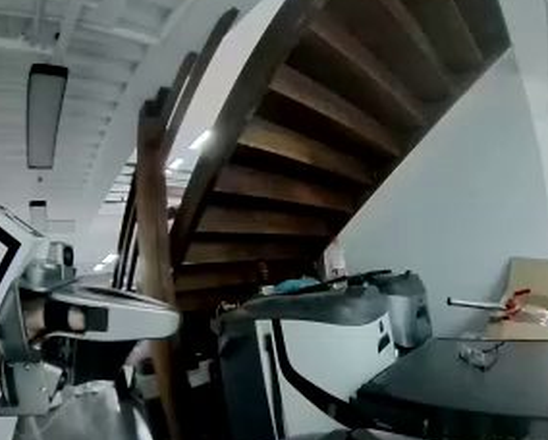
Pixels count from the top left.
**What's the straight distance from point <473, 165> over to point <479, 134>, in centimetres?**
About 22.2 centimetres.

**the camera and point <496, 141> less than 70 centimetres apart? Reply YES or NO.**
NO

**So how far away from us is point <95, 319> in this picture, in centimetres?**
That's 21.1 centimetres.

